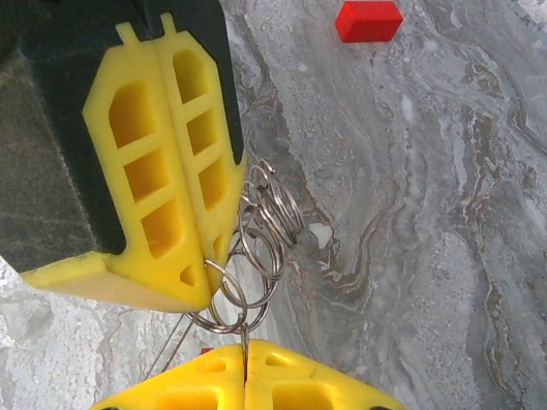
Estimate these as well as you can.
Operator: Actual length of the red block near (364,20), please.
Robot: Best guess, 2.6 in.
